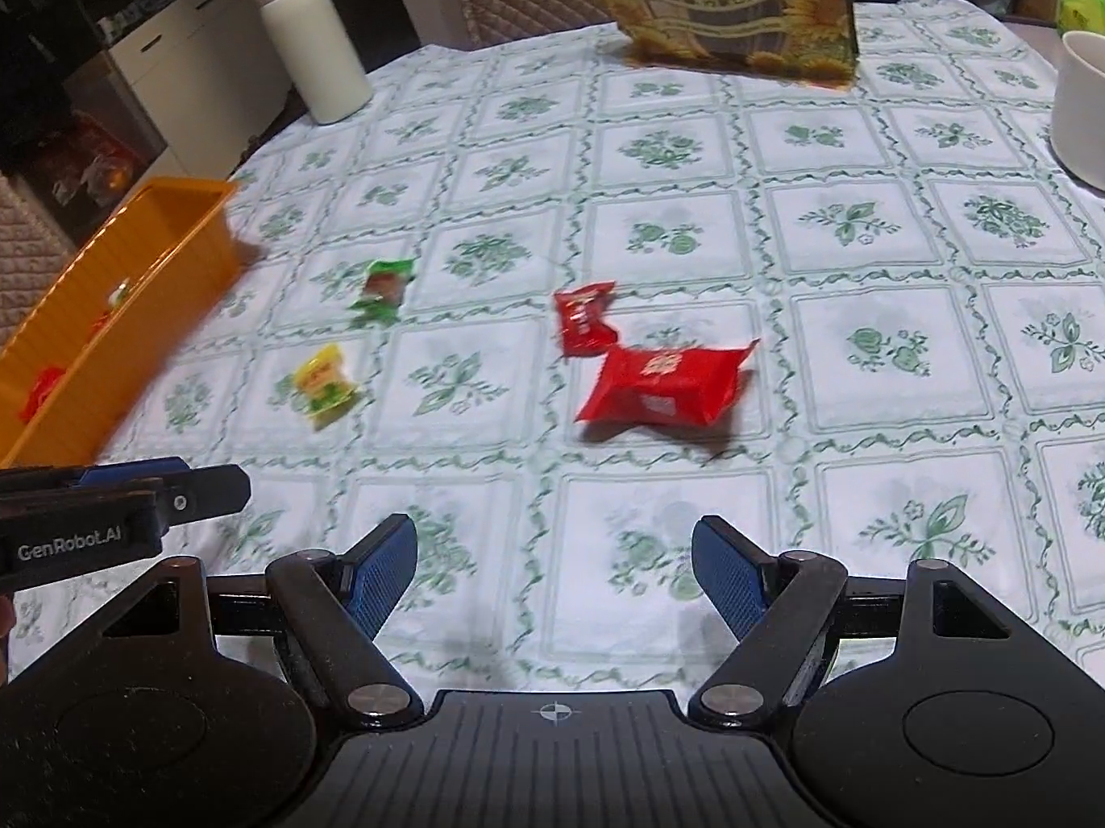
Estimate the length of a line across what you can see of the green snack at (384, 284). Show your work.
Actual span ≈ 3.8 cm
Opposite edges: (369, 322), (394, 261)
Apparent span = √((394 - 369)² + (322 - 261)²) = 66 px
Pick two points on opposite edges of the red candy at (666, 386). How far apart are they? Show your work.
Actual span ≈ 3.0 cm
Opposite edges: (666, 349), (668, 424)
Apparent span = √((668 - 666)² + (424 - 349)²) = 75 px
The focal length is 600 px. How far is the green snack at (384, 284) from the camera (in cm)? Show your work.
Depth = focal length · actual span / apparent span = 600 · 3.8 / 66 = 34.5 cm
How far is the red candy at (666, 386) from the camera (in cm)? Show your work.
Depth = focal length · actual span / apparent span = 600 · 3.0 / 75 = 24.0 cm
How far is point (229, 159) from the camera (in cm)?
214.9
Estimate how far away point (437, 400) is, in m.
0.28
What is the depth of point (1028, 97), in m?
0.31
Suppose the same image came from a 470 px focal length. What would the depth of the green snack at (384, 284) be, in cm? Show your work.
Depth = focal length · actual span / apparent span = 470 · 3.8 / 66 = 27.1 cm
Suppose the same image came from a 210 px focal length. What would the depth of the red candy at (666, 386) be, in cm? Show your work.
Depth = focal length · actual span / apparent span = 210 · 3.0 / 75 = 8.4 cm
